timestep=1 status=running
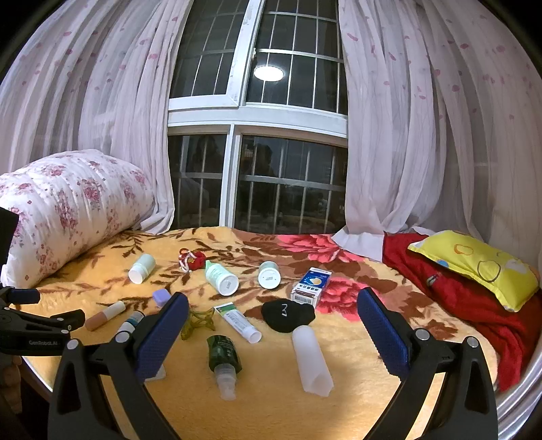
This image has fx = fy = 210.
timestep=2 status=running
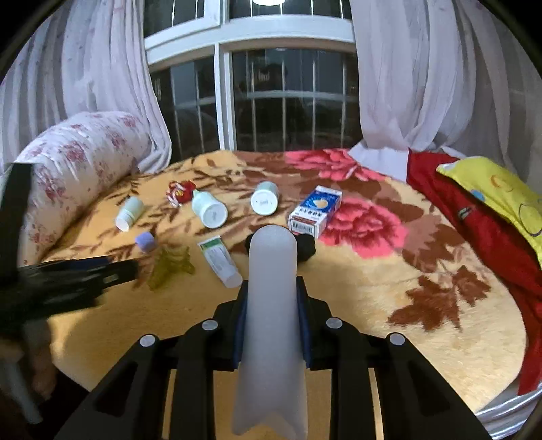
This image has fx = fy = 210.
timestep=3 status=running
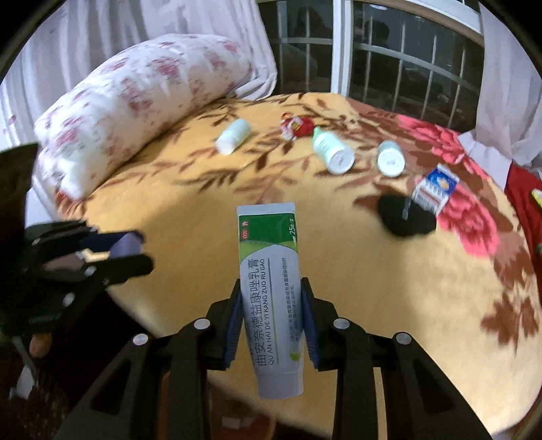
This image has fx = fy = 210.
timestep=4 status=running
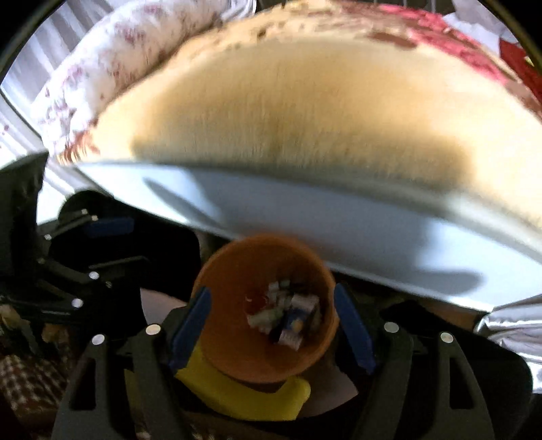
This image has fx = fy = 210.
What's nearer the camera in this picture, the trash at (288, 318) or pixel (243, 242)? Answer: Pixel (243, 242)
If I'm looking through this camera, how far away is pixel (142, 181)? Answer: 40.0 centimeters
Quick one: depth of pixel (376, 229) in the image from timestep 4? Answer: 22.1 centimeters
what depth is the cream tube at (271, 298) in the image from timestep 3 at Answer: 10.3 centimeters
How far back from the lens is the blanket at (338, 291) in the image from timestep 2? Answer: 22.6 centimeters
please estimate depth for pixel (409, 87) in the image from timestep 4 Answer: 7.3 centimeters
